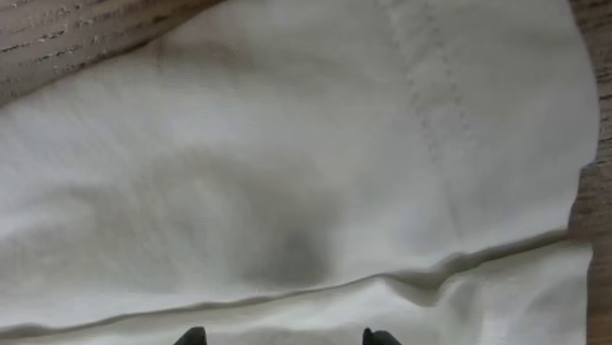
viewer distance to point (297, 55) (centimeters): 9.2
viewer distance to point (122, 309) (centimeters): 12.8
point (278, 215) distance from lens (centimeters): 11.1
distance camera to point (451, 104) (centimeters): 9.5
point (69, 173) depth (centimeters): 11.0
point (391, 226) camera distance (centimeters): 11.1
